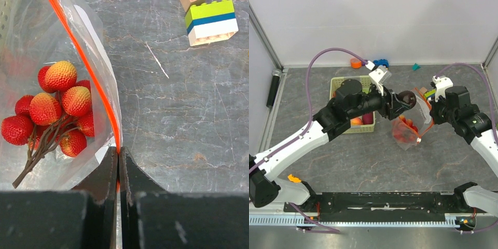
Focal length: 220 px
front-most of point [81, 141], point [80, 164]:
point [81, 141]
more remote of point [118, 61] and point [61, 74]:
point [118, 61]
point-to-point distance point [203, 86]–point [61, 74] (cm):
22.1
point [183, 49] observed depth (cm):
36.1
